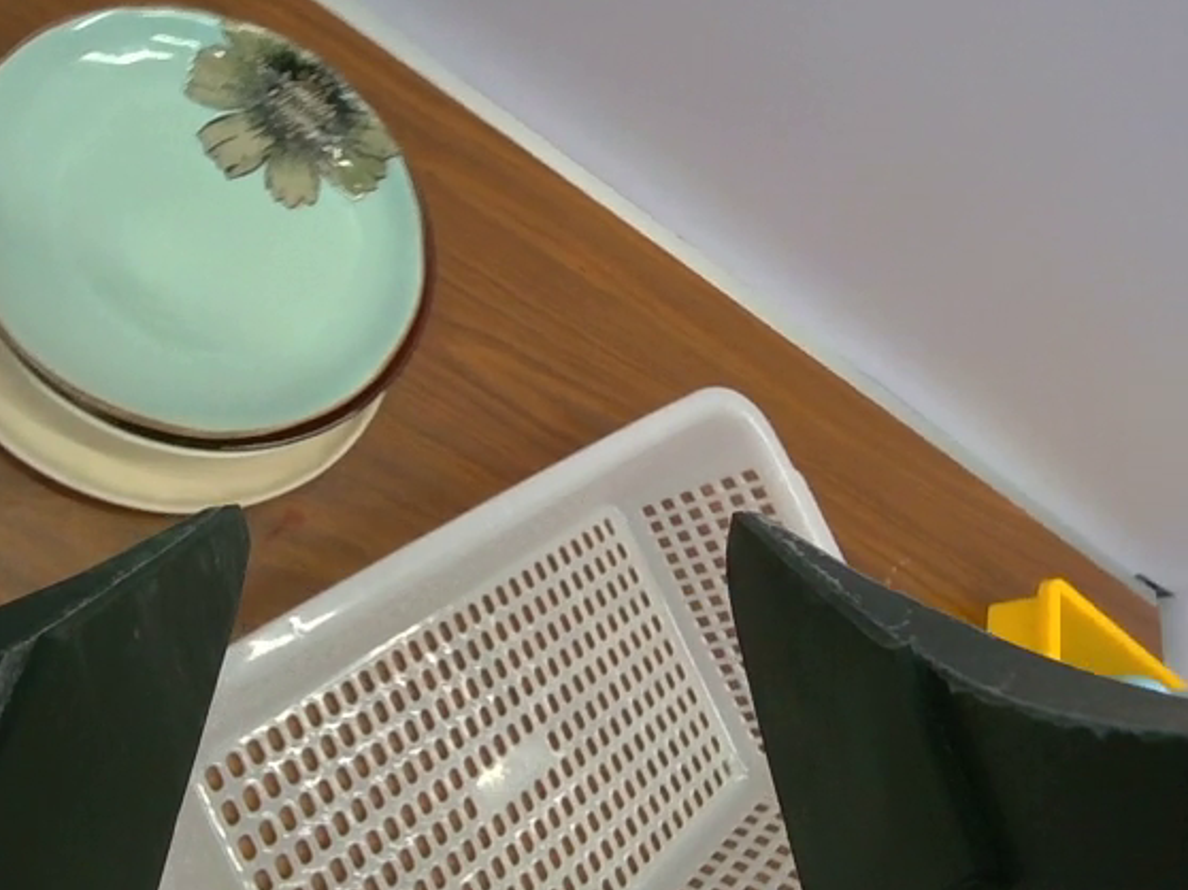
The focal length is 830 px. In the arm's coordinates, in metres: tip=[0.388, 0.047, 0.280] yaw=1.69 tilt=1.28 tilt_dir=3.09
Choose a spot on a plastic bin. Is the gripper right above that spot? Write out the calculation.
Plastic bin: pixel (507, 710)
Going straight down, the gripper lands at: (256, 623)
Offset right in the picture ≈ 0.154 m
Offset up in the picture ≈ -0.024 m
Picture right, in the arm's axes = (cos(yaw), sin(yaw)) = (cos(1.69), sin(1.69)) = (-0.119, 0.993)
Picture up, in the arm's axes = (-sin(yaw), cos(yaw)) = (-0.993, -0.119)
Move = offset right × picture right + offset up × picture up = 0.154 × (-0.119, 0.993) + (-0.024) × (-0.993, -0.119) = (0.006, 0.156) m
New position = tip + move = (0.388, 0.047) + (0.006, 0.156) = (0.394, 0.203) m
Length of the move = √(0.006² + 0.156²) = 0.156 m
Lined up (within 0.02 m)? 0.156 ≥ 0.02, so no
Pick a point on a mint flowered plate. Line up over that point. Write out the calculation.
Mint flowered plate: pixel (190, 226)
Going straight down, the gripper lands at: (256, 623)
Offset right in the picture ≈ -0.037 m
Offset up in the picture ≈ 0.179 m
Picture right, in the arm's axes = (cos(yaw), sin(yaw)) = (cos(1.69), sin(1.69)) = (-0.119, 0.993)
Picture up, in the arm's axes = (-sin(yaw), cos(yaw)) = (-0.993, -0.119)
Move = offset right × picture right + offset up × picture up = -0.037 × (-0.119, 0.993) + 0.179 × (-0.993, -0.119) = (-0.173, -0.058) m
New position = tip + move = (0.388, 0.047) + (-0.173, -0.058) = (0.215, -0.011) m
Length of the move = √((-0.173)² + (-0.058)²) = 0.182 m
Lined up before moving (within 0.02 m)? 0.182 ≥ 0.02, so no
